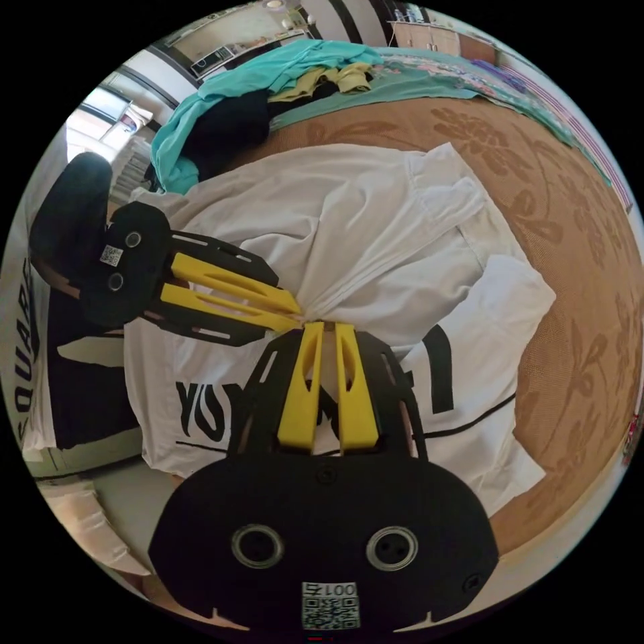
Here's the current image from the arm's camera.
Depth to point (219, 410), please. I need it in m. 0.243 m
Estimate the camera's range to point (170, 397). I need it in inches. 11.4 in
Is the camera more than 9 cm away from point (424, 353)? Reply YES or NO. YES
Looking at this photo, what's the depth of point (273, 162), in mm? 244 mm
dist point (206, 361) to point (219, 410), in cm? 8.2 cm
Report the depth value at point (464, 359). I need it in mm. 160 mm
